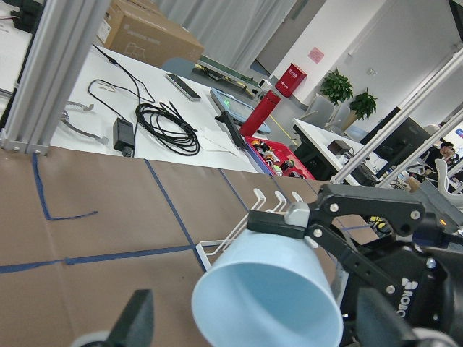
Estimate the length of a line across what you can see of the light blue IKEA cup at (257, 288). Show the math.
Actual span ≈ 8.2 cm
Edge pixels: (194, 288), (329, 288)
Apparent span = 329 − 194 = 135 px
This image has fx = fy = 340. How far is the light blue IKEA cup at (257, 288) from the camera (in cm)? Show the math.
Depth = focal length × actual span ÷ apparent span = 340 × 8.2 ÷ 135 = 20.7 cm
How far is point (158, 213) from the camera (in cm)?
64.7
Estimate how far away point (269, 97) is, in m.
1.358
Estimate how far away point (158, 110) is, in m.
1.104
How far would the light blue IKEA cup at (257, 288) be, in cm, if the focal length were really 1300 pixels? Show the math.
Depth = focal length × actual span ÷ apparent span = 1300 × 8.2 ÷ 135 = 79.0 cm
